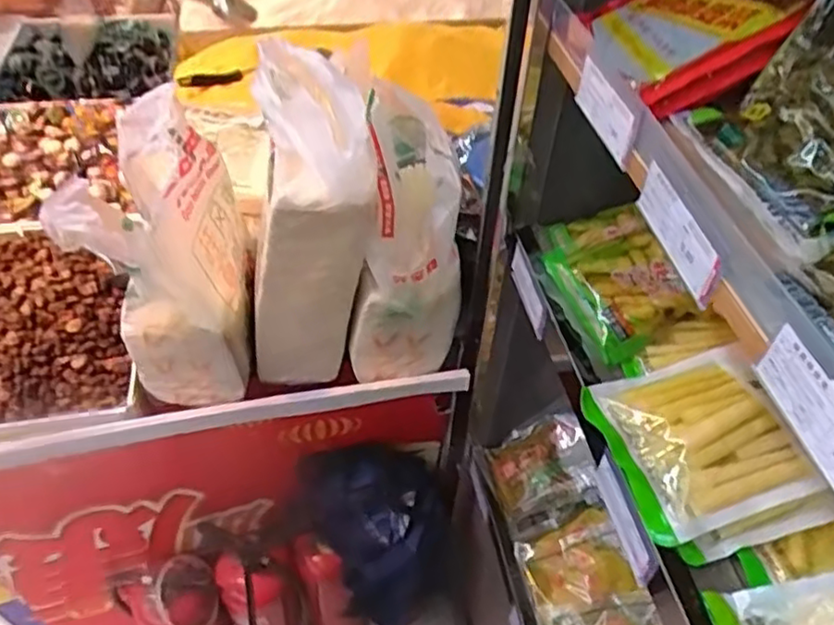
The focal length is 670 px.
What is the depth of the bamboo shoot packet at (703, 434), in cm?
54.9
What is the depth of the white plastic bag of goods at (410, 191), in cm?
93.8
